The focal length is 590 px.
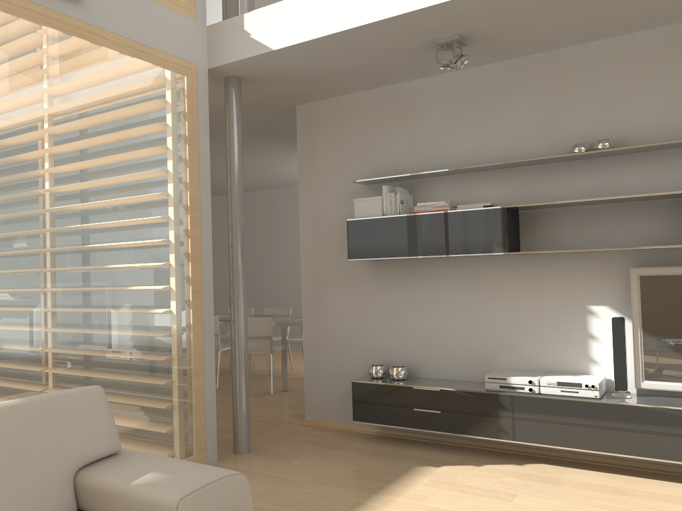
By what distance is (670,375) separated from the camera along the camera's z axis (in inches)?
137

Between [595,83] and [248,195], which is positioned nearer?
[595,83]

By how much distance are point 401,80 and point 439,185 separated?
2.82 feet

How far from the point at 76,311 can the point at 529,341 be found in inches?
112

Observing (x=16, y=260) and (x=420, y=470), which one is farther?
(x=420, y=470)

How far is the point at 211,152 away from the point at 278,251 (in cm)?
332

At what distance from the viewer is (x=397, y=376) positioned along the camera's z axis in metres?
4.31

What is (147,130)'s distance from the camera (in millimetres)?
3621

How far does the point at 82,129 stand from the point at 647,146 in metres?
3.22

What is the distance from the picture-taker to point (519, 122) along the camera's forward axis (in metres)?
4.04

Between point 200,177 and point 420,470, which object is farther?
point 200,177

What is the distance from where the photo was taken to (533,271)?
13.1 ft

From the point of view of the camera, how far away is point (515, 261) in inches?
159

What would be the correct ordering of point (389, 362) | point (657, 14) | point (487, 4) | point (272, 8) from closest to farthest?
point (487, 4) → point (657, 14) → point (272, 8) → point (389, 362)

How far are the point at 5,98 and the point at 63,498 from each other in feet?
6.35

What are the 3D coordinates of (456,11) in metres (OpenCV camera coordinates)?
(0.64, -1.36, 3.29)

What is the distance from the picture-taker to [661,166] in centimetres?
359

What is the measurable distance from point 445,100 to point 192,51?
1816 mm

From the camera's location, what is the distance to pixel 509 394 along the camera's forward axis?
148 inches

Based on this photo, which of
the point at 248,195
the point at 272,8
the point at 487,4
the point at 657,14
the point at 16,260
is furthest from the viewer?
the point at 248,195

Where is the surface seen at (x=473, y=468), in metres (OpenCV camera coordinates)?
(0.84, 1.35, 3.73)

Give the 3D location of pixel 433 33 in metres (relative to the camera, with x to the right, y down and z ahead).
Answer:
(0.56, -1.35, 3.59)

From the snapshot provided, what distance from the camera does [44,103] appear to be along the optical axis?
306 cm
